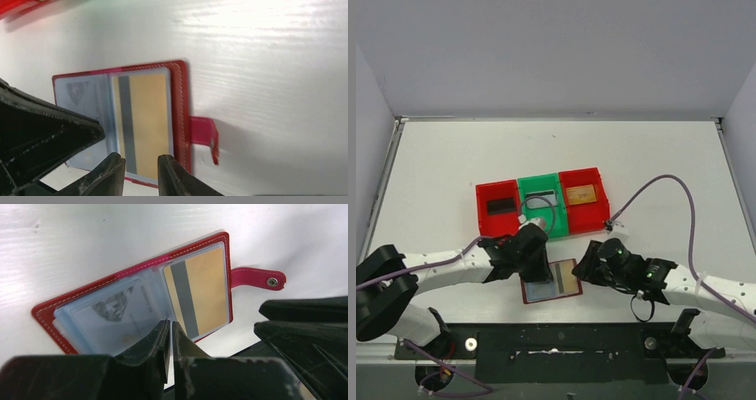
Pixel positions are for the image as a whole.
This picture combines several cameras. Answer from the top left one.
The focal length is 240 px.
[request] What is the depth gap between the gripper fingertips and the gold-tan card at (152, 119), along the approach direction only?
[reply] 4.9 cm.
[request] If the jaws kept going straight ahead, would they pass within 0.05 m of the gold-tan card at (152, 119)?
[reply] Yes.
